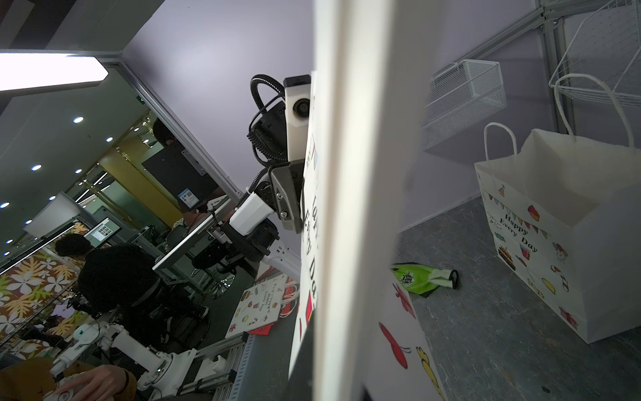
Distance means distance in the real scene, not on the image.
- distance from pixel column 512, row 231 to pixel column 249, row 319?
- 92.1 centimetres
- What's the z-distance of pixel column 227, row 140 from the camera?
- 76.5 centimetres
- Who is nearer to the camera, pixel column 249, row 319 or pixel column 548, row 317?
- pixel column 548, row 317
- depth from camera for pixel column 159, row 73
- 67.6 centimetres
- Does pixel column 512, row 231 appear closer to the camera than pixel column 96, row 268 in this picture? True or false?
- true
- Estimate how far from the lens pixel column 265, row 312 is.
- 89.8 centimetres
